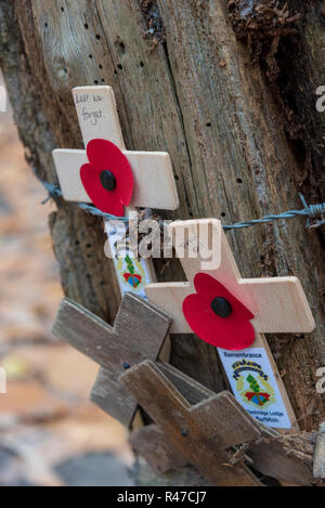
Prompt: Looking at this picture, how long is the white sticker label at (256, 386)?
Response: Roughly 41 millimeters at its longest.

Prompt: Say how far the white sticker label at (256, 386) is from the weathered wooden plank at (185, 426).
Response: Somewhere around 41 millimeters.

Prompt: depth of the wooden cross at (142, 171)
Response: That's 419 millimeters.

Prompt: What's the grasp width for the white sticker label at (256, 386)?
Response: Maybe 20 millimeters.

